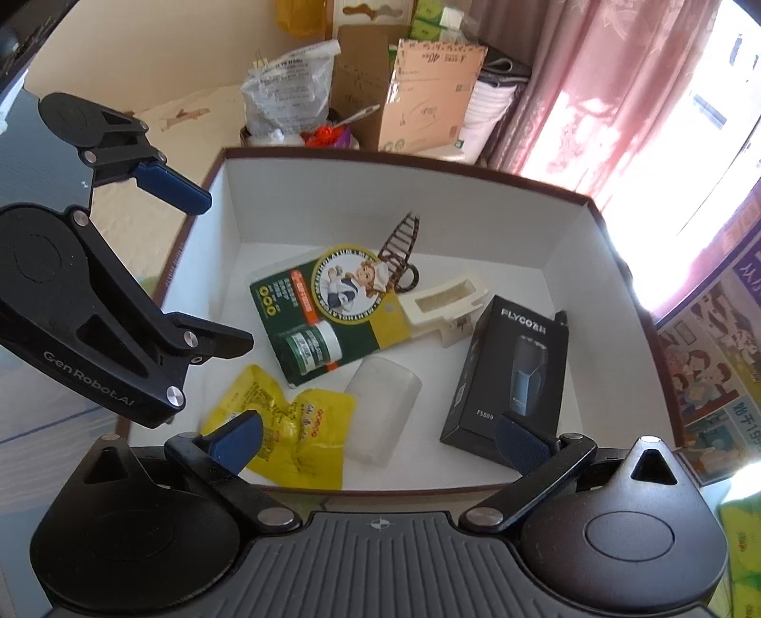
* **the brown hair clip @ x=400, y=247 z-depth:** 29.1 cm
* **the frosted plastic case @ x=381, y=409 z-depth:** 25.9 cm
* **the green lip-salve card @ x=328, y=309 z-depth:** 28.5 cm
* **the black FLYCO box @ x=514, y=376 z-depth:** 25.7 cm
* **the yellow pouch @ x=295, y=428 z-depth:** 23.9 cm
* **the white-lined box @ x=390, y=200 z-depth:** 29.9 cm
